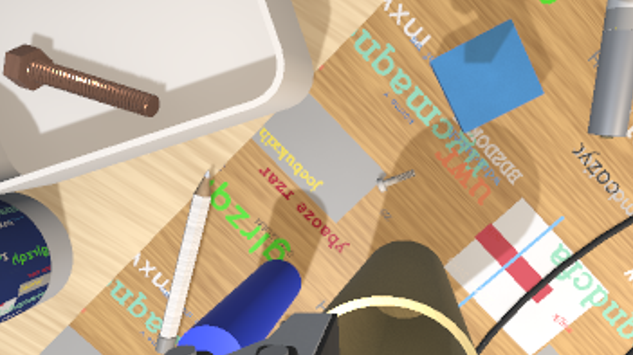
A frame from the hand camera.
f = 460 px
Distance from the battery near (x=617, y=65) to the bolt near (x=386, y=182)? [centimeters] Number only. 13
please estimate depth for the cup near (x=401, y=354)
[centimeters] Number only. 22
Need depth of the cylinder near (x=247, y=310) from the camera. [centimeters] Number only. 21
So is the battery near (x=617, y=65) further from the camera than 9 cm, would you say? (yes/no) Yes.
How far apart, point to point, are the cup near (x=401, y=354) and the pencil near (x=184, y=265)? [centimeters] Number only. 13
depth from camera for the block near (x=487, y=76)
[centimeters] Number only. 20
